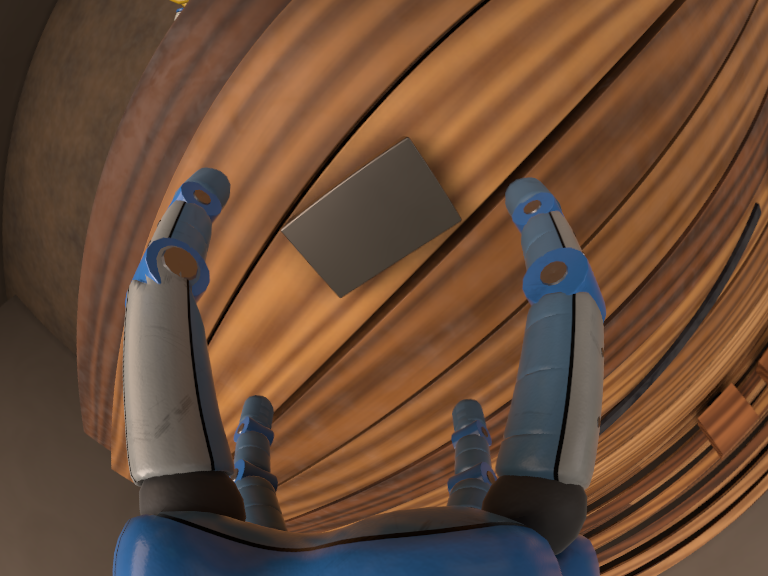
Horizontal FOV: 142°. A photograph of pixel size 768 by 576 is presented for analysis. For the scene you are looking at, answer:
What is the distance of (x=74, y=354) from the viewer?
1404 mm

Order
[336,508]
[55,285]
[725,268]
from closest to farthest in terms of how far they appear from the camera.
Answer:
[725,268], [336,508], [55,285]

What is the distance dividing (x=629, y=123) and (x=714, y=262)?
14.96 inches

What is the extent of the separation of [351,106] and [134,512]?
2.283 m

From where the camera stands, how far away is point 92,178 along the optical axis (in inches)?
35.51

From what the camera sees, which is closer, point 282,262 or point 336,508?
point 282,262

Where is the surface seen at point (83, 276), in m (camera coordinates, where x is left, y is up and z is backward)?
(0.553, 0.021, -0.378)

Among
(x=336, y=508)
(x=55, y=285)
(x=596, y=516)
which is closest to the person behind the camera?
(x=336, y=508)

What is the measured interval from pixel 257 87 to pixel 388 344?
316 millimetres

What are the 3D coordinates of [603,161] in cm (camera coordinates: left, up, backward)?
(-24.6, 14.2, -26.6)

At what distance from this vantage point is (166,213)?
0.070 metres

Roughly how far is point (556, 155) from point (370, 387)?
365 mm

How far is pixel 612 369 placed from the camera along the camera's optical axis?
0.432 meters

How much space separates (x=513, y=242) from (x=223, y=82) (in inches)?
15.04

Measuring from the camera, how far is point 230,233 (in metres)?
0.295

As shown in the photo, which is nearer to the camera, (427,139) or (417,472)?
(427,139)

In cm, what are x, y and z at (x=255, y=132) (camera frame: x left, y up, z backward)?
(12.0, 14.6, -24.8)

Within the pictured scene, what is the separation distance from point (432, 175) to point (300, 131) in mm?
127

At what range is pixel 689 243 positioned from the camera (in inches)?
12.45

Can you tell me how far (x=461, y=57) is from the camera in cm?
22.5

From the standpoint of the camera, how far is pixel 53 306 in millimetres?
1209

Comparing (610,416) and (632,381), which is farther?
(610,416)

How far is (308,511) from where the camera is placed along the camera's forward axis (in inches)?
26.08
